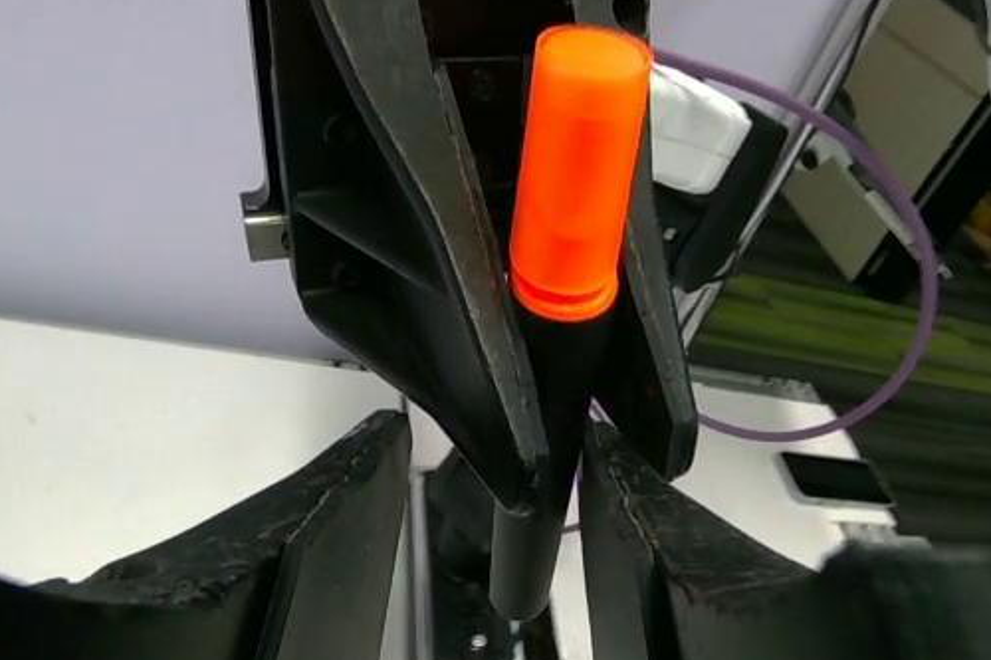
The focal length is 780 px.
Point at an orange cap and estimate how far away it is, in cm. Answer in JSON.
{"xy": [591, 72], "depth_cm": 9.3}
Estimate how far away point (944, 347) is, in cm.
323.4
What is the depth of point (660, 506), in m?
0.098
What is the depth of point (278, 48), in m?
0.139
